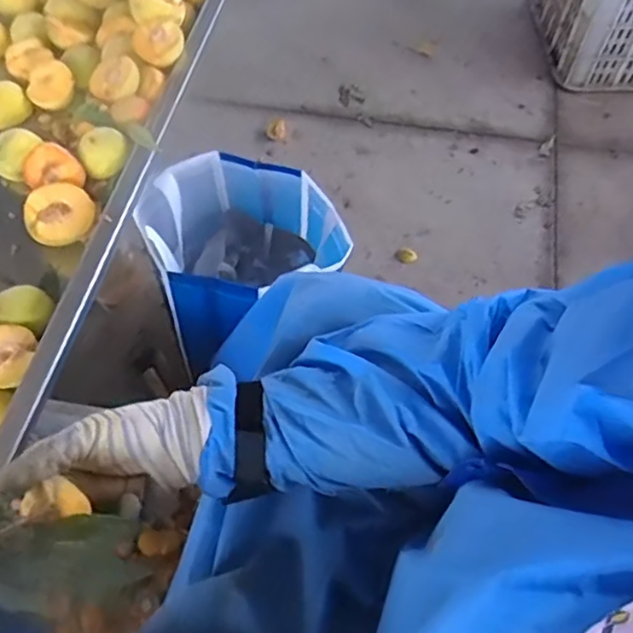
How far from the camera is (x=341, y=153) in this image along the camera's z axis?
125.4 centimetres

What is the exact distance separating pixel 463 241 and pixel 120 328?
635 millimetres

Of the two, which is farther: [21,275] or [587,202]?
[587,202]

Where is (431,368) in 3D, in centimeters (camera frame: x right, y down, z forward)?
(7.7, 3.5, 42.3)

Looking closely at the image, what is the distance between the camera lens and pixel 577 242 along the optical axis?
1.170 metres

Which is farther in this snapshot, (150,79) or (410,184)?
(410,184)

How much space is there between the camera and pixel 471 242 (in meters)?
1.167

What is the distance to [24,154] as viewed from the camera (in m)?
0.678

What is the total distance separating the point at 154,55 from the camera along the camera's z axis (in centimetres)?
72.9

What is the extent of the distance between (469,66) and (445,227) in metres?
0.501

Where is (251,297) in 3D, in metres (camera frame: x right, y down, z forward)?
(-0.076, -0.022, 0.736)

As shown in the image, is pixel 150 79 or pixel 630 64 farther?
pixel 630 64

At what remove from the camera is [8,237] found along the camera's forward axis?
2.185 feet

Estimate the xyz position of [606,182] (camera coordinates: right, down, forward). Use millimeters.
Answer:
(567, -261, 1236)

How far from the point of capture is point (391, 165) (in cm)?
126.3

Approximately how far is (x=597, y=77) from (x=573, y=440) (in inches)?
53.01

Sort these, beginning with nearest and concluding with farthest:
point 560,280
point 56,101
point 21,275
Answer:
point 21,275
point 56,101
point 560,280

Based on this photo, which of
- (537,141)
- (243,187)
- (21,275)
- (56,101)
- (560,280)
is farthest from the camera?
(537,141)

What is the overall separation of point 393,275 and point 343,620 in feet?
2.457

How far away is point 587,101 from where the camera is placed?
1399mm

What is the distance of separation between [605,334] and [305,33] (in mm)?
1325

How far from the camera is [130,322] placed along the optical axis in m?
1.091

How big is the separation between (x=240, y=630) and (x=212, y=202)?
0.608 m
